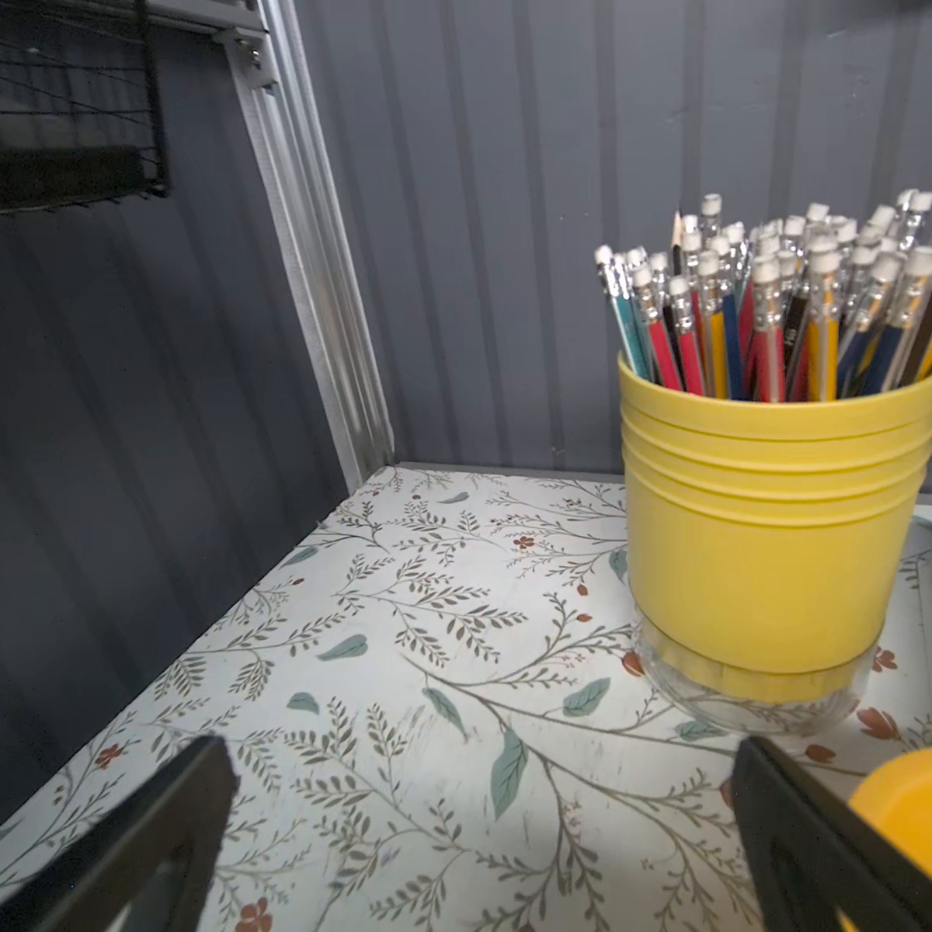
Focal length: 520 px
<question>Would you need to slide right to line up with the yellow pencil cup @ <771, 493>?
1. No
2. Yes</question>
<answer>2. Yes</answer>
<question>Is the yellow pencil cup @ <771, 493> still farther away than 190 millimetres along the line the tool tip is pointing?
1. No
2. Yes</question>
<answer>1. No</answer>
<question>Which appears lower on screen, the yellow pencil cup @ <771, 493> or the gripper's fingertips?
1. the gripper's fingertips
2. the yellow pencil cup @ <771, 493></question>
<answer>1. the gripper's fingertips</answer>
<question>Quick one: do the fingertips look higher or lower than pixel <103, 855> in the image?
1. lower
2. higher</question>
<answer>2. higher</answer>
